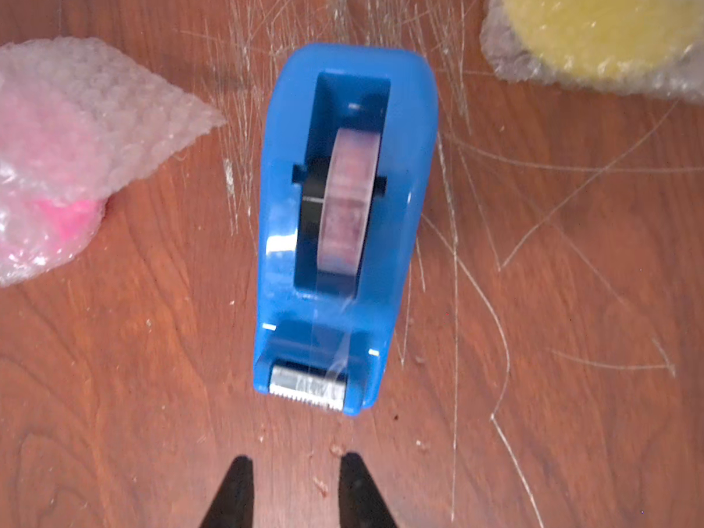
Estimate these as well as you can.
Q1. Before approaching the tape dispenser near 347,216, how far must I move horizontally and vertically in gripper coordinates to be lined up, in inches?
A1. 0.5in right, 1.9in up

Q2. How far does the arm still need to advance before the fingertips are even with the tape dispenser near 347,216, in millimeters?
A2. approx. 44mm

